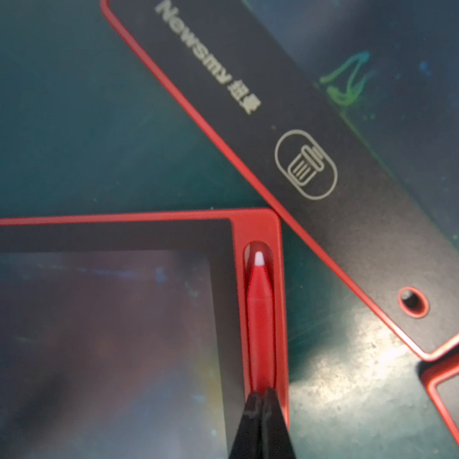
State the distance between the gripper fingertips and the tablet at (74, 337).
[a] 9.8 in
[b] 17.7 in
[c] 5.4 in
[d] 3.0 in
[d]
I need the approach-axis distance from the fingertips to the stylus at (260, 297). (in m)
0.007 m
